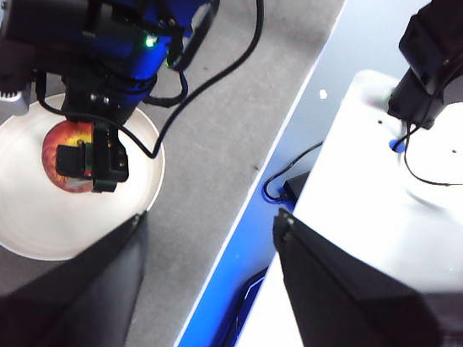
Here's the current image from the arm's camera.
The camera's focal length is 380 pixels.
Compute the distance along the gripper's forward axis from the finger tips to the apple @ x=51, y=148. Estimated 223 mm.
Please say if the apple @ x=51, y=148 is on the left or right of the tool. My answer: left.
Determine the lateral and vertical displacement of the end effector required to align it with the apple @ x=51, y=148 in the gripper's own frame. The gripper should go 151 mm to the left and 58 mm down.
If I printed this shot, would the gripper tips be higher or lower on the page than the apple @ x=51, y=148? In the shot, the gripper tips appear lower than the apple @ x=51, y=148.
